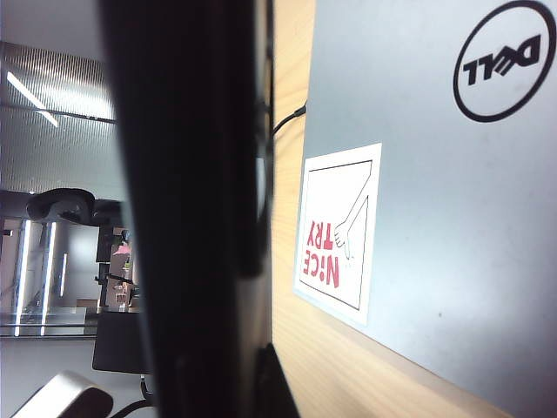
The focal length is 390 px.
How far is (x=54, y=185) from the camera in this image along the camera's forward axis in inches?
178.83

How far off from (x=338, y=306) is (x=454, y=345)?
8.4 cm

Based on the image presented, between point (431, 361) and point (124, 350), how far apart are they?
344.1 cm

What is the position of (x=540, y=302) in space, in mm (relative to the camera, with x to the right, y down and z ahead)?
(74, 27, 115)

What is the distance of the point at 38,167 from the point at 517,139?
5.203 metres

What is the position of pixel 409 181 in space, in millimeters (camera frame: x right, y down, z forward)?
(55, -11, 173)

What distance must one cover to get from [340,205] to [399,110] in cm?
6.6

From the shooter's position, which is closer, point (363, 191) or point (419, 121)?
point (419, 121)

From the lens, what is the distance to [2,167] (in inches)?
170.67

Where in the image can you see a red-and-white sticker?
(338,232)

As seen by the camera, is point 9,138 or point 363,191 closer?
point 363,191

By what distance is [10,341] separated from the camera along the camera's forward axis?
4406 mm

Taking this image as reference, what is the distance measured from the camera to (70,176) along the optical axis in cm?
459.7

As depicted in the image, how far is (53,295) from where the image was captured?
193.72 inches

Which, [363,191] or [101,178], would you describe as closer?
[363,191]

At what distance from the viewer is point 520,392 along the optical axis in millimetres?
118

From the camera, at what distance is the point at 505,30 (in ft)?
0.437

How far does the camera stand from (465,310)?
0.458 feet

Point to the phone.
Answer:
[191, 209]
